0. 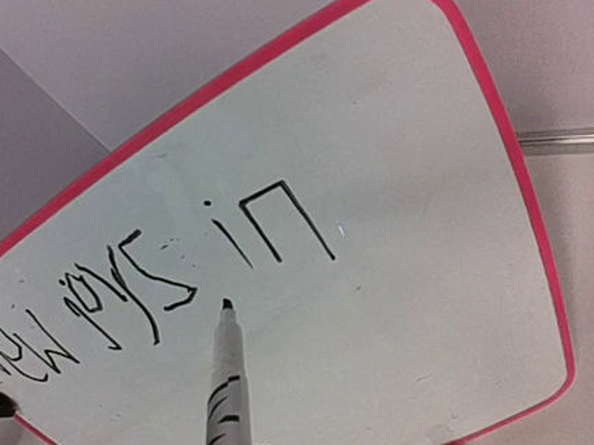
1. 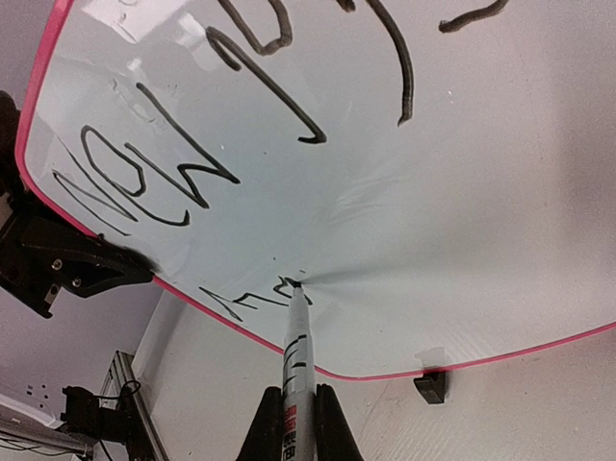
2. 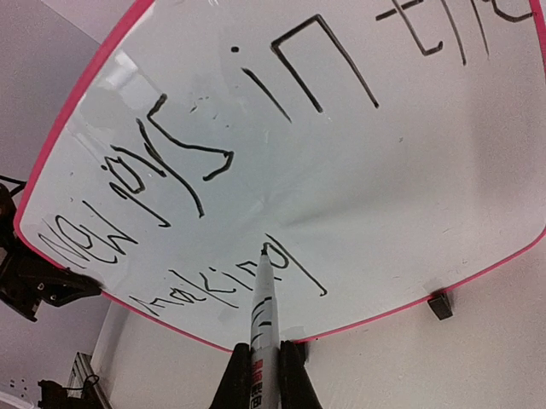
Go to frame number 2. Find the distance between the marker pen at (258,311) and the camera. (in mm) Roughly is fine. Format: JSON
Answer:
{"result_mm": 108}
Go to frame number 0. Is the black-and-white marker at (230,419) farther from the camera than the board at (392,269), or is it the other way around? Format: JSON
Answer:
{"result": "board"}
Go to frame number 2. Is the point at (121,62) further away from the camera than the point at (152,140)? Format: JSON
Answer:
{"result": false}
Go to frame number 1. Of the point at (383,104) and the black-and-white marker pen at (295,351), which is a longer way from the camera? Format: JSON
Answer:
{"result": "black-and-white marker pen at (295,351)"}
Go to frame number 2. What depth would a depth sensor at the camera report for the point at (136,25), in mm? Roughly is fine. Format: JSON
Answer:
{"result_mm": 89}
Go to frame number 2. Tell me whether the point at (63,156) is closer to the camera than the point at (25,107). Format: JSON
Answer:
{"result": true}
